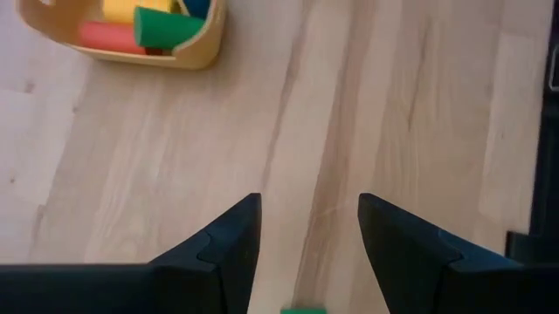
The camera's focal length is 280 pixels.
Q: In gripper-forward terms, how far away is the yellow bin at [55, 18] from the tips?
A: 155 millimeters
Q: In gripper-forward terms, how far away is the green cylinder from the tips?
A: 148 millimeters
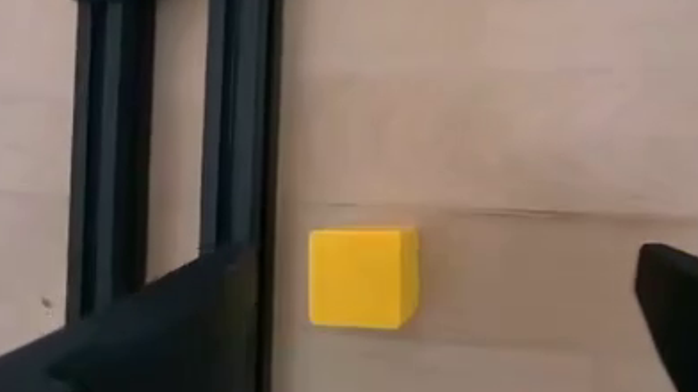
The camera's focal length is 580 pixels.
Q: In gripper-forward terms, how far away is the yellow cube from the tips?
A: 62 millimeters
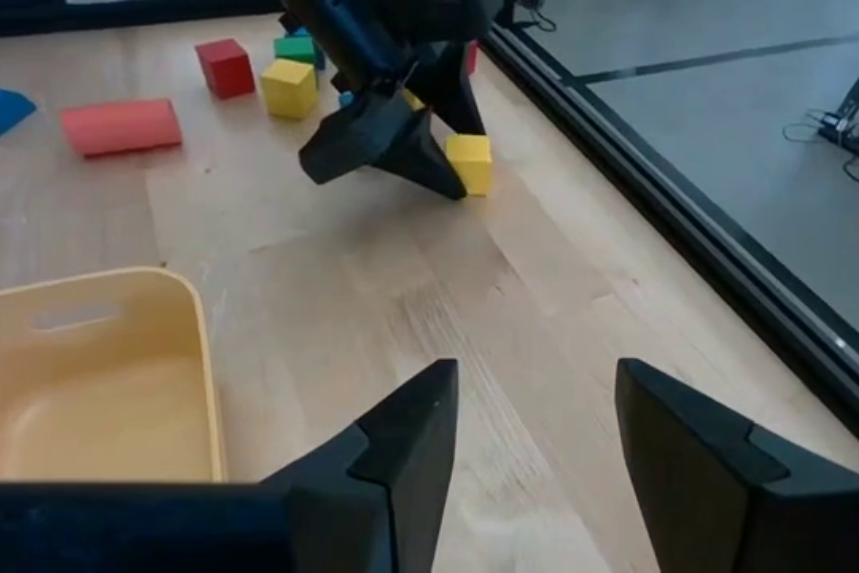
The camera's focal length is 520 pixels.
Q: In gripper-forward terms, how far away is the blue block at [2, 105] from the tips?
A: 266 millimeters
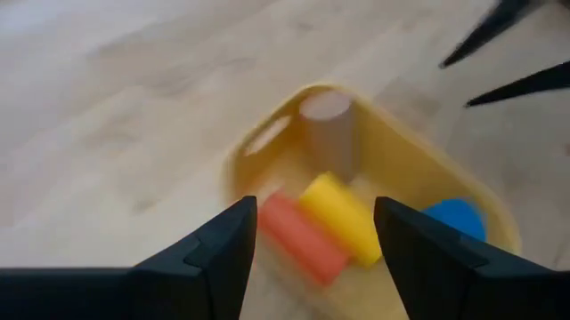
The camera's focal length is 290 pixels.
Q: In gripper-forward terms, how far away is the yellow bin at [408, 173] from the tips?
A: 82 millimeters
